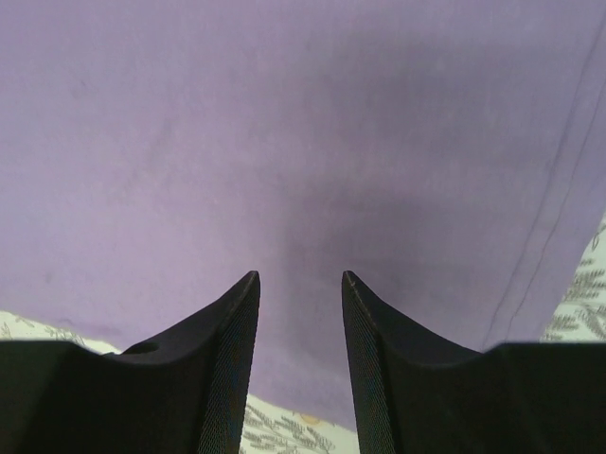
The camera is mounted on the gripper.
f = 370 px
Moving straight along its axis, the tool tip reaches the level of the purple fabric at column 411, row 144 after 37 millimeters.
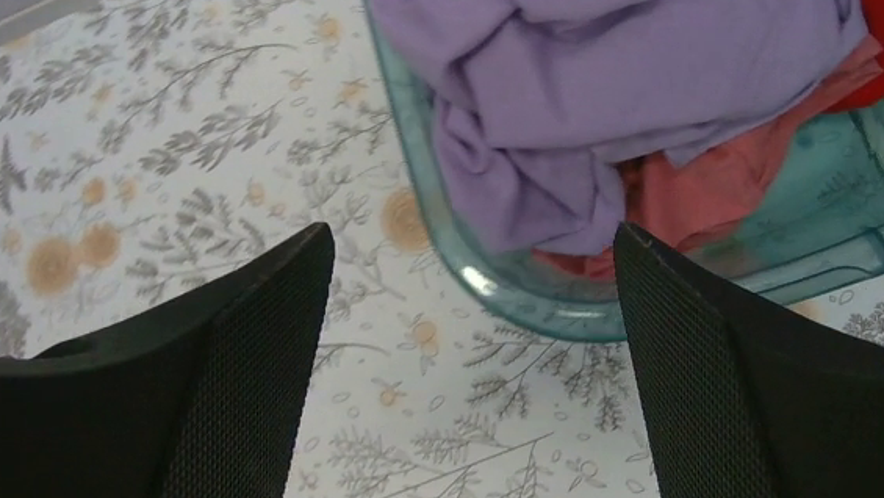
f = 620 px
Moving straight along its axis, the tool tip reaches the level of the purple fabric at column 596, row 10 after 117 millimeters.
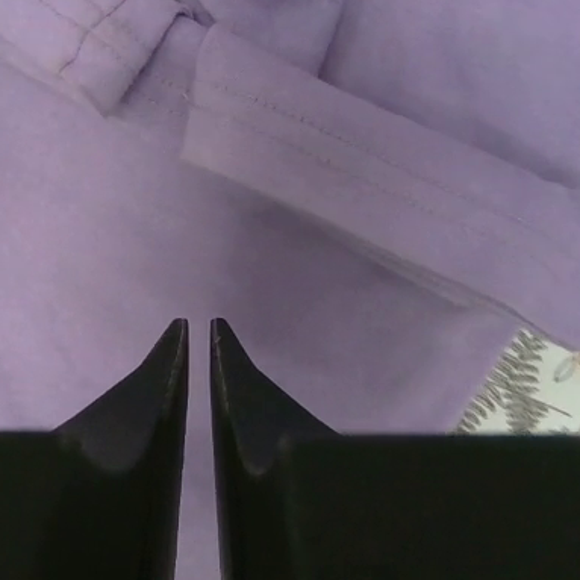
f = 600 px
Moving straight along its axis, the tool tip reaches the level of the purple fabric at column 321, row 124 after 34 millimeters.
